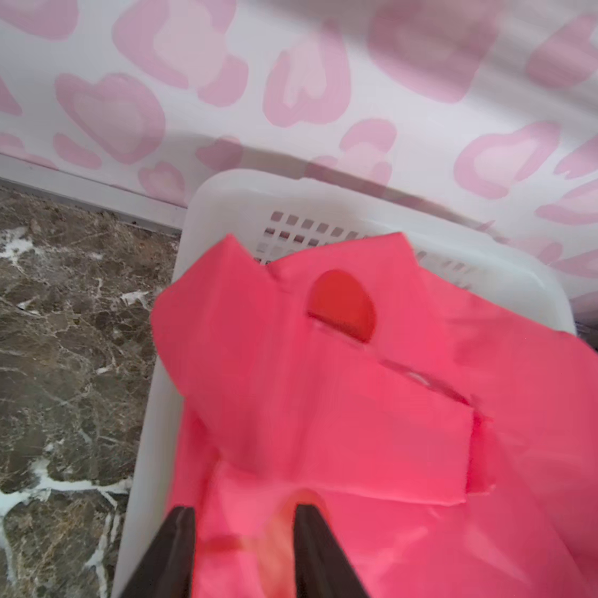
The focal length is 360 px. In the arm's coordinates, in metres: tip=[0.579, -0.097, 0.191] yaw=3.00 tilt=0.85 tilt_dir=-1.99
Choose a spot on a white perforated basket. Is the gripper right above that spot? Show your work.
White perforated basket: at (282, 217)
Spot straight below the gripper: (212, 503)
Offset right in the picture ~ 0.052 m
Offset up in the picture ~ 0.156 m
Picture right, in the arm's axes = (cos(yaw), sin(yaw)) = (cos(3.00), sin(3.00)) = (-0.990, 0.141)
Picture up, in the arm's axes = (-sin(yaw), cos(yaw)) = (-0.141, -0.990)
Move = offset right * picture right + offset up * picture up = 0.052 * (-0.990, 0.141) + 0.156 * (-0.141, -0.990) = (-0.073, -0.147) m
New position = tip + move = (0.579, -0.097) + (-0.073, -0.147) = (0.506, -0.244) m
Distance to move = sqrt((-0.073)**2 + (-0.147)**2) = 0.164 m
Lined up (within 0.02 m)? 0.164 >= 0.02, so no
